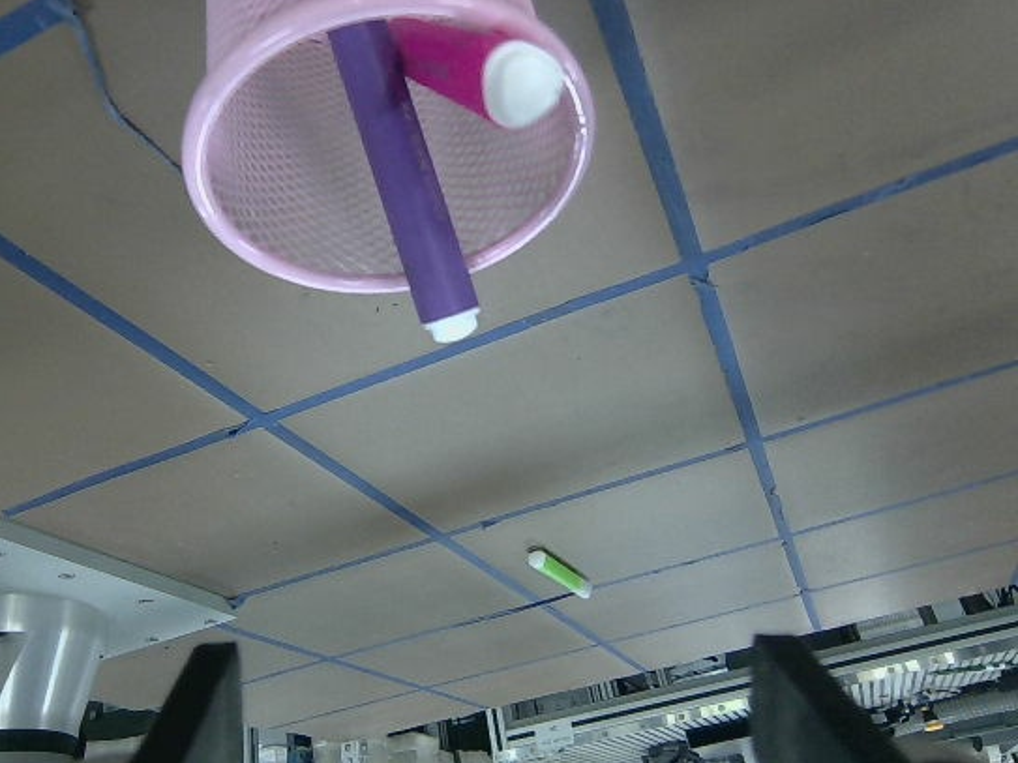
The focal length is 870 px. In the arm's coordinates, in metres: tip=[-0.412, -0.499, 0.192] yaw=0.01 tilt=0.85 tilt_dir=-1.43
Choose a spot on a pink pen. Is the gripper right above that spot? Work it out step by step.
Pink pen: at (503, 77)
Going straight down, the gripper lands at: (425, 330)
Offset right in the image: about 0.016 m
Offset up in the image: about 0.066 m
Image right, in the arm's axes = (cos(yaw), sin(yaw)) = (cos(0.01), sin(0.01)) = (1.000, 0.010)
Image up, in the arm's axes = (-sin(yaw), cos(yaw)) = (-0.010, 1.000)
Move = offset right * image right + offset up * image up = 0.016 * (1.000, 0.010) + 0.066 * (-0.010, 1.000) = (0.015, 0.066) m
Goal = tip + move = (-0.412, -0.499) + (0.015, 0.066) = (-0.397, -0.433) m
Distance to move = sqrt(0.015^2 + 0.066^2) = 0.068 m
Lined up (within 0.02 m)? 0.068 >= 0.02, so no
